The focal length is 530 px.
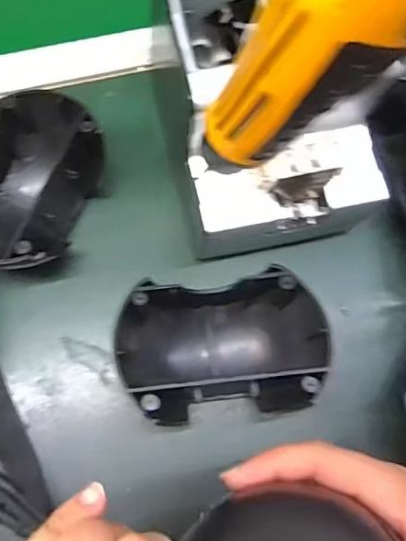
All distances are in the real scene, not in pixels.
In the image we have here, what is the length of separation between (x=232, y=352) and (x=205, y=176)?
12.6cm

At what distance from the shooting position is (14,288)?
40.1 cm

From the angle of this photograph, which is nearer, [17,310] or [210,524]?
[210,524]

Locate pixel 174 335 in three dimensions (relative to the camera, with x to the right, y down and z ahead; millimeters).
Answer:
(-21, 44, 376)

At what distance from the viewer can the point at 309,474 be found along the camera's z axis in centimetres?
27.3

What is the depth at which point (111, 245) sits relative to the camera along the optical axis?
0.42 meters

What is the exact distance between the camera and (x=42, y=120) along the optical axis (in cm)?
39.0

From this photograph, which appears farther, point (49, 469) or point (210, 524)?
point (49, 469)

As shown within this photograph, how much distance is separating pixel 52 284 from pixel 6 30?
2.171ft

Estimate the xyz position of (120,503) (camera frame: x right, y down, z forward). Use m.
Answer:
(-0.057, 0.158, 0.372)

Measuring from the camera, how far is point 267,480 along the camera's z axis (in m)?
0.27

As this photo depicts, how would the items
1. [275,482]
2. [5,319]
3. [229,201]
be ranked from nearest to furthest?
[275,482] → [229,201] → [5,319]

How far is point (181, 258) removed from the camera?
425 millimetres

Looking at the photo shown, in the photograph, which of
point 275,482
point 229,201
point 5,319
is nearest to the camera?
point 275,482

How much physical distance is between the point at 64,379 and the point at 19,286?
0.258ft

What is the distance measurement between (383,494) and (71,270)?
0.26 m

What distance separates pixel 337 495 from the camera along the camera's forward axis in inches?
10.71

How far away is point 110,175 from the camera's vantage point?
0.42 m

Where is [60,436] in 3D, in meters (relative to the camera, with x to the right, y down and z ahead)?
(-0.102, 0.117, 0.382)

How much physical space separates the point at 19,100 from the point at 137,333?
0.19 metres

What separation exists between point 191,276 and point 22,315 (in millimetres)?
133

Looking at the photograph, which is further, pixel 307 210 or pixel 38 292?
pixel 38 292

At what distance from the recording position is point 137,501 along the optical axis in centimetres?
37.3
